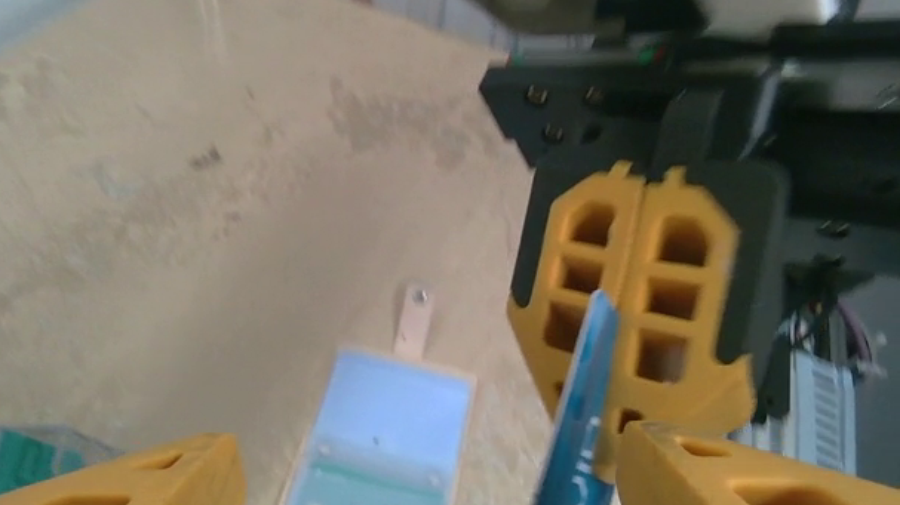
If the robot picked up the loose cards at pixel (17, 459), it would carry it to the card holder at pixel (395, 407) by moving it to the right in the frame.
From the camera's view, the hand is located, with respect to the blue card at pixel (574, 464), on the left.
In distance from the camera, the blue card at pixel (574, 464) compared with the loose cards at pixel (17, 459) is closer.
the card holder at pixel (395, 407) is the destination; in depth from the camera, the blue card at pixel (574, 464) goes farther
